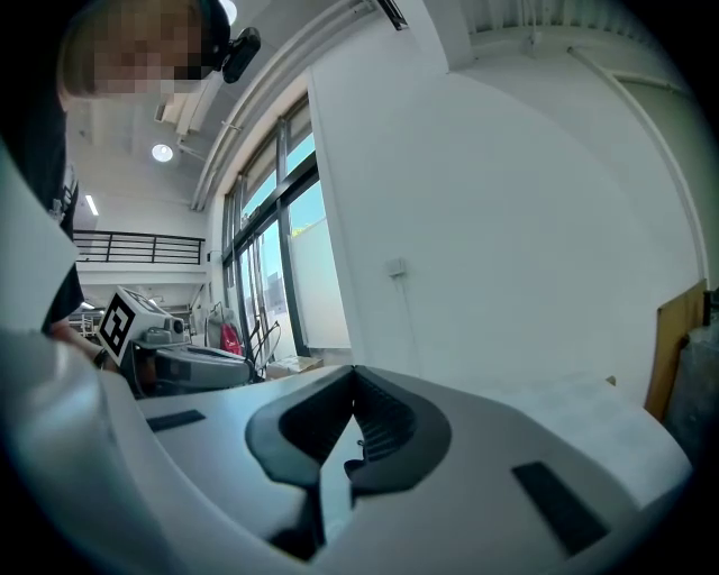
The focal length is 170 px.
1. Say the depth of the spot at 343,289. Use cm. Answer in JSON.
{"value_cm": 100.6}
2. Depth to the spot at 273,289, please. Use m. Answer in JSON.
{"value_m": 2.045}
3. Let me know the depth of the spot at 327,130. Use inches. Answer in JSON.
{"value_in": 44.6}
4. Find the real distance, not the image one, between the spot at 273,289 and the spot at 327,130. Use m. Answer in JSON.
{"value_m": 1.836}
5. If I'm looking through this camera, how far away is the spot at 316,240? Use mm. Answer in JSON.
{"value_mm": 1625}
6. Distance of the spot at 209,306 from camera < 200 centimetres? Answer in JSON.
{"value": false}
